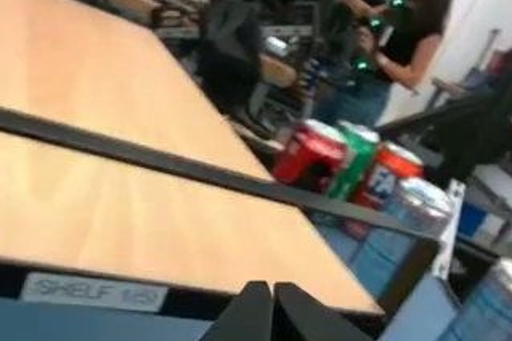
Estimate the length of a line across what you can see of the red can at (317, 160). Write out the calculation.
True size ≈ 6.2 cm
Edge pixels: (288, 143), (335, 171)
Apparent size = √((335 - 288)² + (171 - 143)²) = 55 px
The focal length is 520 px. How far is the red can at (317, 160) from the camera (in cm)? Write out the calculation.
Distance = focal length × true size / apparent size = 520 × 6.2 / 55 = 58.6 cm
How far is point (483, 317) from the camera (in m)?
0.37
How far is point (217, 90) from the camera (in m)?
0.59
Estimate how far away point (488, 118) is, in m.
0.73
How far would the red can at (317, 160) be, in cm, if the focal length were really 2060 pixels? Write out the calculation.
Distance = focal length × true size / apparent size = 2060 × 6.2 / 55 = 232.2 cm
